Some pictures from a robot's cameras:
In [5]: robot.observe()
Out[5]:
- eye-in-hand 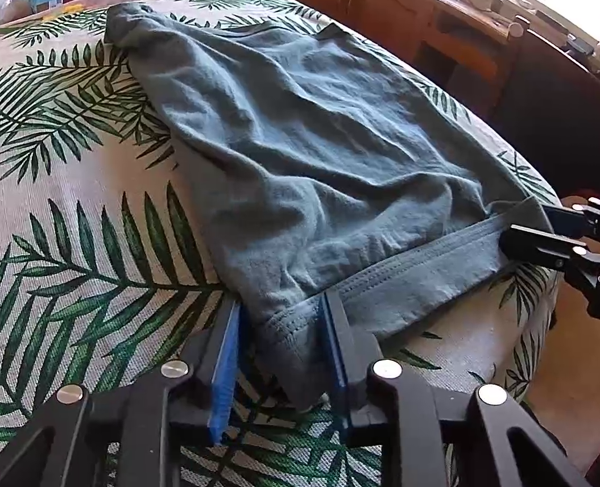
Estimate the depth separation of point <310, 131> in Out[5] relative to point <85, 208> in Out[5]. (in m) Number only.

0.043

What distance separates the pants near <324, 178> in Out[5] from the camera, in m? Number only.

0.161

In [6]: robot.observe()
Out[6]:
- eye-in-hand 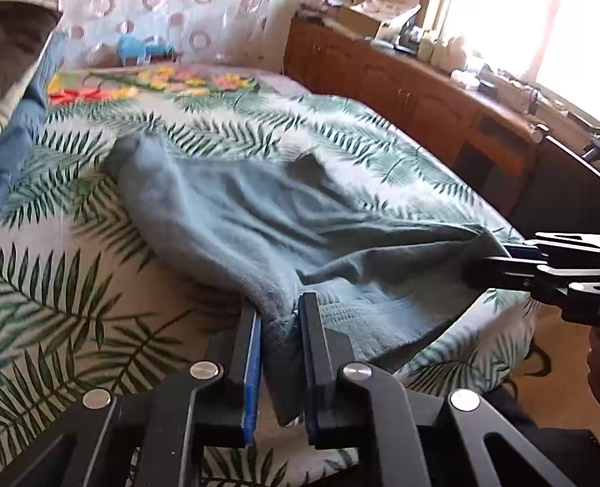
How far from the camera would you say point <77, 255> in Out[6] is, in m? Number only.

0.224

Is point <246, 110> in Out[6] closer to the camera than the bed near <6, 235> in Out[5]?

no

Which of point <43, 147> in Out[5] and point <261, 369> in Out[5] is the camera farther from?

point <43, 147> in Out[5]

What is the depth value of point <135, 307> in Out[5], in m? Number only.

0.121

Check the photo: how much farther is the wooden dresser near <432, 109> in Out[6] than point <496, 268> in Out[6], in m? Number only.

1.274

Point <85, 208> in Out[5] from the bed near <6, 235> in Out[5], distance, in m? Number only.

0.042

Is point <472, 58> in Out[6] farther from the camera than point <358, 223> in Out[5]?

yes

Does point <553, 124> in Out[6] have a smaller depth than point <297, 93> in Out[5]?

no

